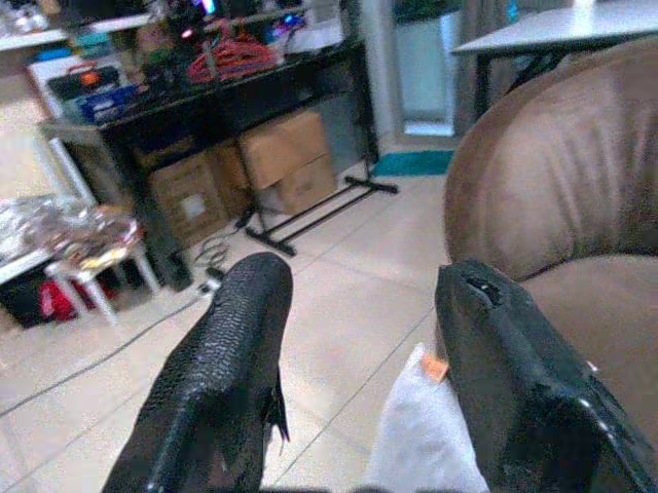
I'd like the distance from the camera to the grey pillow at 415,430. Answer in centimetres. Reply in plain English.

Measured from the camera, the grey pillow at 415,430 is 60.4 centimeters away.

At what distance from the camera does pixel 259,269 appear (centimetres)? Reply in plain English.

By my estimate, pixel 259,269 is 8.3 centimeters from the camera.

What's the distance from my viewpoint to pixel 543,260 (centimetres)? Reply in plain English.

The distance between the camera and pixel 543,260 comes out to 79.3 centimeters.

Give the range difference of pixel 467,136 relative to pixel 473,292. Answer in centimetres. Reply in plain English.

From the viewpoint, pixel 467,136 is farther than pixel 473,292 by approximately 71.5 centimeters.

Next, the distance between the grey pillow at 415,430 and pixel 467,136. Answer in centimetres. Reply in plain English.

The direct distance between the grey pillow at 415,430 and pixel 467,136 works out to 52.8 centimeters.

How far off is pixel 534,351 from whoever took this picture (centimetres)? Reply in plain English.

The estimated depth of pixel 534,351 from the camera is 6.5 centimeters.

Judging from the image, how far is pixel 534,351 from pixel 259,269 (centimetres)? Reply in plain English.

The real-world distance between pixel 534,351 and pixel 259,269 is approximately 5.1 centimeters.

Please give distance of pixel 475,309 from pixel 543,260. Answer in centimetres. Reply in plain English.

Pixel 475,309 and pixel 543,260 sit about 80.5 centimeters from each other.

